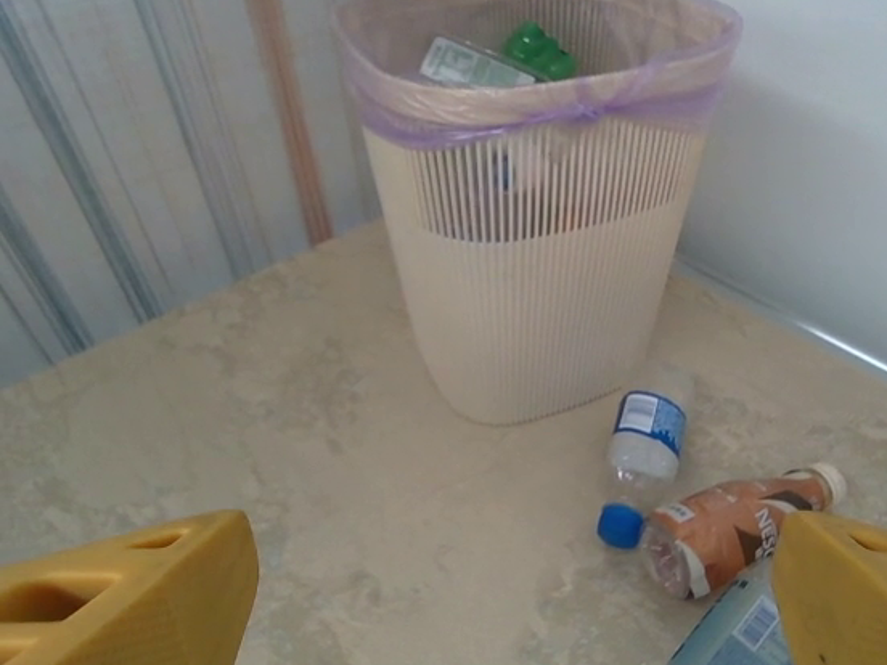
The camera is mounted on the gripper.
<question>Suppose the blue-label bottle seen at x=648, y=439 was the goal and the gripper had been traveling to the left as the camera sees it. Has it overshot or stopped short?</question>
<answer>overshot</answer>
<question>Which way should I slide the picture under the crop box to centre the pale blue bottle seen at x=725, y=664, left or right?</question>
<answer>left</answer>
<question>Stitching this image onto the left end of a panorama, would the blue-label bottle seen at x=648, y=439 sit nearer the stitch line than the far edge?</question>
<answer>yes</answer>
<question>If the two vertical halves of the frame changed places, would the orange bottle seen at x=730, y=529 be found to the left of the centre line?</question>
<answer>yes</answer>
